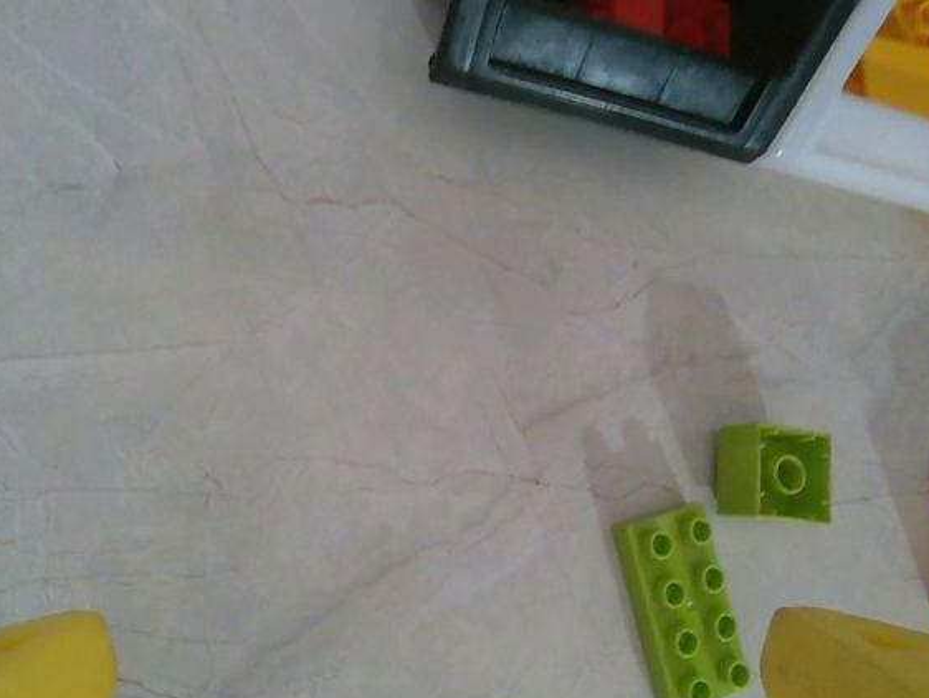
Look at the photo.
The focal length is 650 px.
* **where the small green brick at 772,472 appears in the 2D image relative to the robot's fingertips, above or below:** above
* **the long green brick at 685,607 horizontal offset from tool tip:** 82 mm to the right
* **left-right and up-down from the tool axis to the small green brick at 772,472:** 113 mm to the right and 44 mm down
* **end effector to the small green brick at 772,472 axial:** 115 mm
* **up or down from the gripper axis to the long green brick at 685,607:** down
